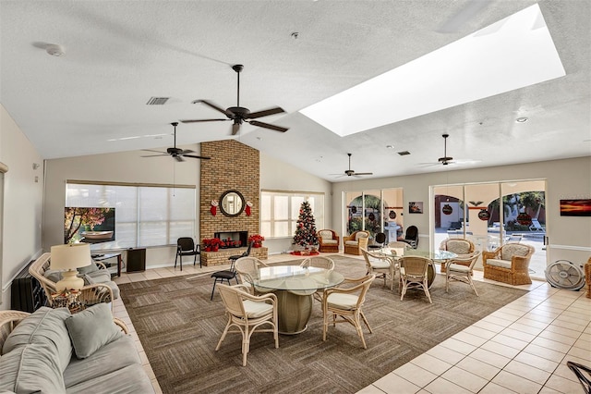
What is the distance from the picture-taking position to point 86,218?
6.96 metres

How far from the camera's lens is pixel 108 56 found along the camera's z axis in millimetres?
2590

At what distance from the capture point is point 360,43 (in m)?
2.90

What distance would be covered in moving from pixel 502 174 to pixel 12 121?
9.50m

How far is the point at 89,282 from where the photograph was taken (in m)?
4.36

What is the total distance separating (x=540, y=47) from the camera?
3.97 m

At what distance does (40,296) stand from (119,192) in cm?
378

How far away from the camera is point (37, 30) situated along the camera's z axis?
2064mm

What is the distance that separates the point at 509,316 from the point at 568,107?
10.7 ft

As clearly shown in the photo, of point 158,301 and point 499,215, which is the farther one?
point 499,215

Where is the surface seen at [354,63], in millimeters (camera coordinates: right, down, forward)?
(661, -1505, 3320)

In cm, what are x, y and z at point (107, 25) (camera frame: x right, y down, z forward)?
(-137, -125, 215)

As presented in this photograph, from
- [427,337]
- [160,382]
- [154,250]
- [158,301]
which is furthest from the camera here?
[154,250]

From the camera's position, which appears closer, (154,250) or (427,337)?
(427,337)

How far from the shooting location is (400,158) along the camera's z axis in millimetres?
7992

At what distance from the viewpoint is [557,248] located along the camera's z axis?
6367mm

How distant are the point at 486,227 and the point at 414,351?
585 centimetres

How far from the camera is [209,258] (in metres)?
8.30

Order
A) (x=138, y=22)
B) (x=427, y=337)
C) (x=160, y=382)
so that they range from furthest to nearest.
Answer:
(x=427, y=337) → (x=160, y=382) → (x=138, y=22)

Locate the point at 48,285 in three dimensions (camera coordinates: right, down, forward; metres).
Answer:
(-3.12, 1.11, 3.72)

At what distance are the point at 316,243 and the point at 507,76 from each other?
754 cm

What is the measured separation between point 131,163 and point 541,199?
1013cm

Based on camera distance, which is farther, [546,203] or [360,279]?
[546,203]
